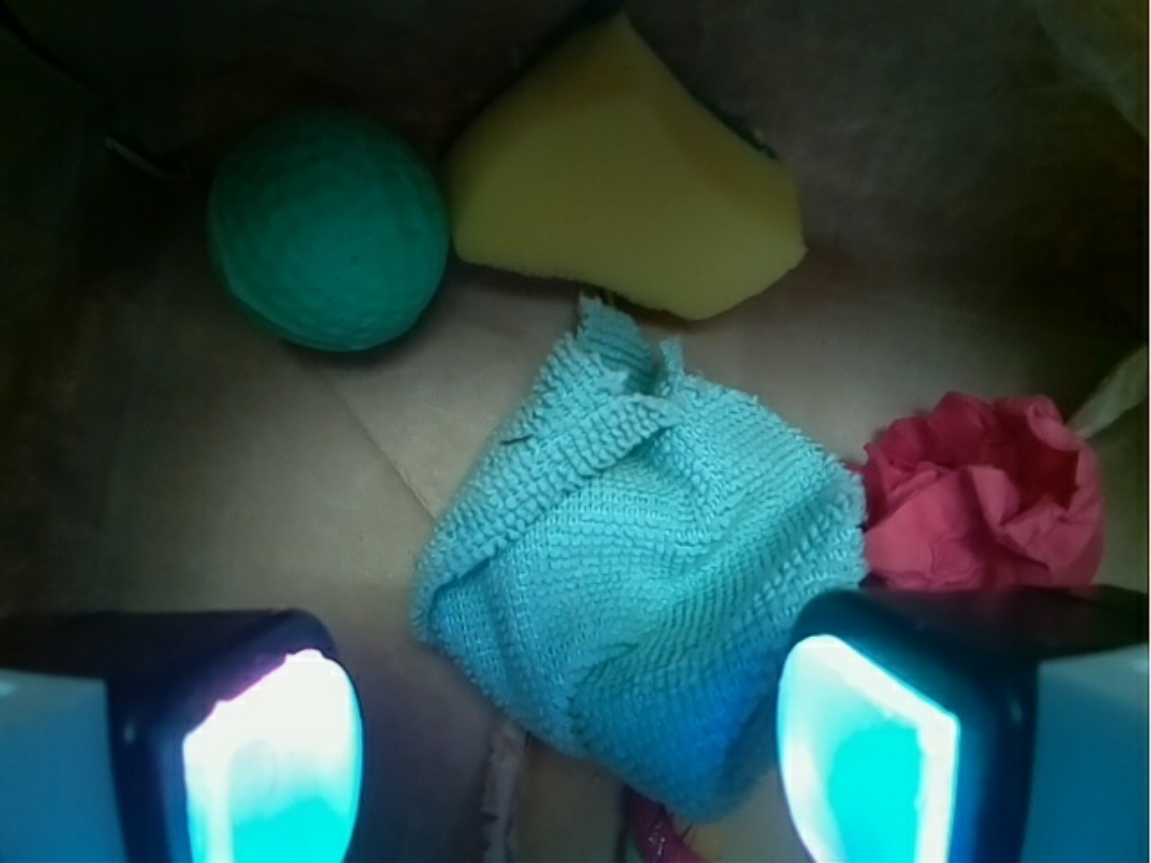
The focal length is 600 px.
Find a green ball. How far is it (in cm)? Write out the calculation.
Position in the image: (326, 231)
Endpoints: (229, 154), (428, 303)
Span in the image = sqrt((428 - 229)^2 + (303 - 154)^2) = 249 px
Actual span ≈ 4.0 cm
Depth = focal length * actual span / span in the image = 600 * 4.0 / 249 = 9.6 cm
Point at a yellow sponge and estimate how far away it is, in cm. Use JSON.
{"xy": [621, 178], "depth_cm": 10.4}
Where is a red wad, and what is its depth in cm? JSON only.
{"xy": [986, 495], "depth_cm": 8.5}
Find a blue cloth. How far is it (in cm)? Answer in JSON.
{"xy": [639, 565], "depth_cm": 9.9}
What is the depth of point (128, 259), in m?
0.109
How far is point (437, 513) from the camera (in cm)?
12.1
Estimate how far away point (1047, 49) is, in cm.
8.4
